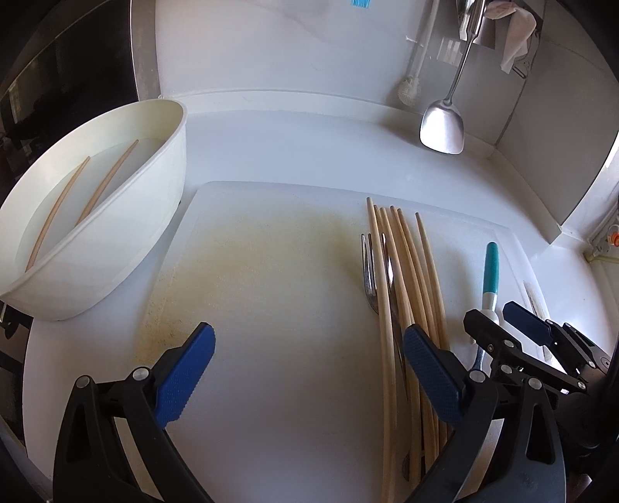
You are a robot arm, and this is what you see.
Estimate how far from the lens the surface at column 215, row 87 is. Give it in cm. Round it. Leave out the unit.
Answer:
32
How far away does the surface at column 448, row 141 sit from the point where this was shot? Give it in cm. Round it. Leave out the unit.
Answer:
33
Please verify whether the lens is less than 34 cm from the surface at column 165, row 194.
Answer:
Yes.
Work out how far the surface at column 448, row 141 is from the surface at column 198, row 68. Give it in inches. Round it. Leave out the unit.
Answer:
18
